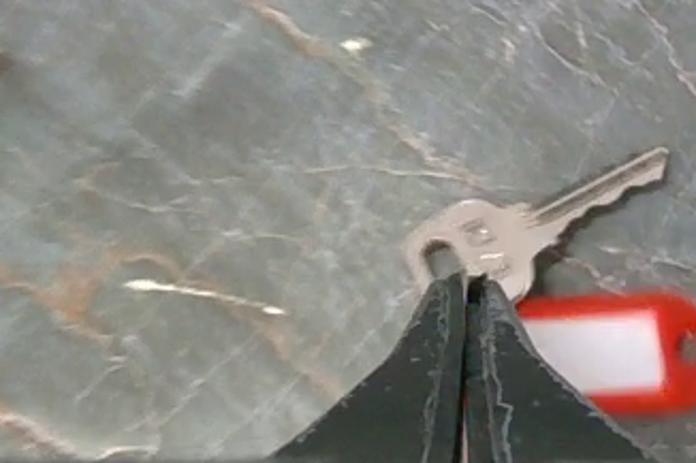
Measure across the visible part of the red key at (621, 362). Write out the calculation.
True size ≈ 2.2 cm
Edge pixels: (619, 292), (624, 414)
Apparent size = sqrt((624 - 619)^2 + (414 - 292)^2) = 122 px
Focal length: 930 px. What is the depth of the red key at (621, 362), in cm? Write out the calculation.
Depth = focal length * true size / apparent size = 930 * 2.2 / 122 = 16.8 cm
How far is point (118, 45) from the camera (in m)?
0.198
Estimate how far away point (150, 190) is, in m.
0.189
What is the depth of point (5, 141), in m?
0.196
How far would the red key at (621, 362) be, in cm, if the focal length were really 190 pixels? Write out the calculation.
Depth = focal length * true size / apparent size = 190 * 2.2 / 122 = 3.4 cm
